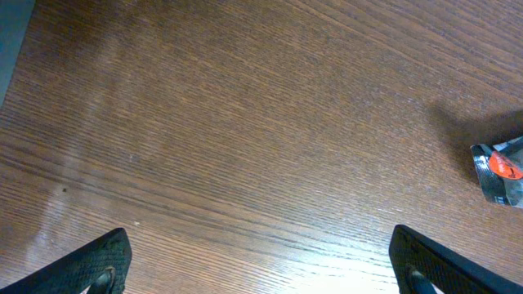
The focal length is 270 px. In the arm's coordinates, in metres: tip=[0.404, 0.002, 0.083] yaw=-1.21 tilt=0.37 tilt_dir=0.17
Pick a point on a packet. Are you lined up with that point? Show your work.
Packet: at (498, 158)
Where the gripper would land: (251, 183)
Gap right in the picture ~ 0.172 m
Gap up in the picture ~ 0.019 m
Picture right, in the arm's axes = (cos(yaw), sin(yaw)) = (cos(-1.21), sin(-1.21)) = (0.353, -0.936)
Picture up, in the arm's axes = (-sin(yaw), cos(yaw)) = (0.936, 0.353)
Move = gap right * picture right + gap up * picture up = 0.172 * (0.353, -0.936) + 0.019 * (0.936, 0.353) = (0.078, -0.154) m
New position = tip + move = (0.404, 0.002) + (0.078, -0.154) = (0.482, -0.152) m
Distance to move = sqrt(0.078**2 + (-0.154)**2) = 0.173 m
Lined up (within 0.02 m)? 0.173 >= 0.02, so no
